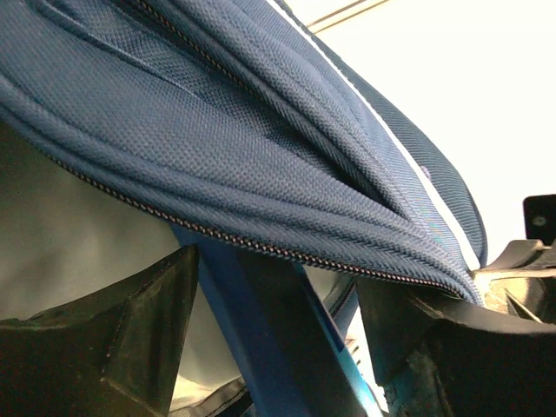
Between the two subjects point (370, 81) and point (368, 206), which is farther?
point (370, 81)

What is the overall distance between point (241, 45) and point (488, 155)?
68.7 cm

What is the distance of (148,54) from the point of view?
0.082 m

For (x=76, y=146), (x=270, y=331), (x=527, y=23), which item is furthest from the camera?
(x=527, y=23)

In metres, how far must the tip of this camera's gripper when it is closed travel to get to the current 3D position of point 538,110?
0.675

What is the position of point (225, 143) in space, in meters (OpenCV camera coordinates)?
(-0.012, -0.016, 0.079)

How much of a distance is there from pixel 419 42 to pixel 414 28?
0.033 metres

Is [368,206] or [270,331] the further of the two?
[270,331]

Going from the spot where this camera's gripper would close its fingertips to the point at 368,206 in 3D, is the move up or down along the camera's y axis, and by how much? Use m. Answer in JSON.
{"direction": "up", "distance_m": 0.021}

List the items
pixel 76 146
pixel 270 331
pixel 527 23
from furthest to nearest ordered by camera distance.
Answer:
pixel 527 23 → pixel 270 331 → pixel 76 146

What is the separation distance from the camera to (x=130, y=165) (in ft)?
0.240

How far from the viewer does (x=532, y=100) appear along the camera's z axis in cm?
60.1

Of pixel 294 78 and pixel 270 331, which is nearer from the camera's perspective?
pixel 294 78

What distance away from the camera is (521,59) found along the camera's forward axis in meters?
0.611

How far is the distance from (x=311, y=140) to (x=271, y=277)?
2.48 inches

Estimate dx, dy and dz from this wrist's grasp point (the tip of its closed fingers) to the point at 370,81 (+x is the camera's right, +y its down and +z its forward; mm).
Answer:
(202, -306, 592)

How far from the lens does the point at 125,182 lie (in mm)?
75

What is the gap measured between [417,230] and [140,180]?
6.9 centimetres

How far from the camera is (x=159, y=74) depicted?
0.082 metres

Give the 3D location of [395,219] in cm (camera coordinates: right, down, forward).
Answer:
(2.9, 0.2, 8.6)

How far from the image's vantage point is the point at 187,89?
82mm

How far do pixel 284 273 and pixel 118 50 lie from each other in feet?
0.291

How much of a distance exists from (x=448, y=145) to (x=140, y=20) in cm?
69.2

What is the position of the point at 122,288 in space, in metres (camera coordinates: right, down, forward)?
(-0.043, 0.021, 0.094)

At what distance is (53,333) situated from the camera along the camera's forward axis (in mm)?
55

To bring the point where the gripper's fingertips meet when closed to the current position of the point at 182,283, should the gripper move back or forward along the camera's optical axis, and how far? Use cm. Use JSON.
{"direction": "back", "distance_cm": 2.1}

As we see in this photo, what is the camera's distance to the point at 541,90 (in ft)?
1.954
